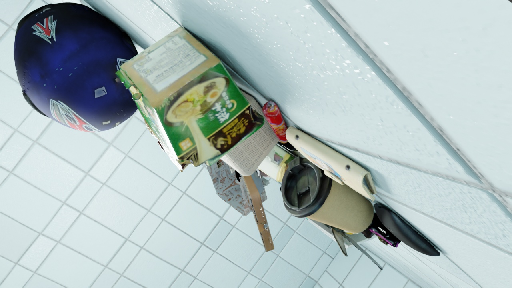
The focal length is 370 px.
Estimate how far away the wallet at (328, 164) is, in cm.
45.4
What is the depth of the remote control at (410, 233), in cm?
55.5
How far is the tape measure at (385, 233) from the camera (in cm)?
61.5
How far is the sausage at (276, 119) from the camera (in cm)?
47.2
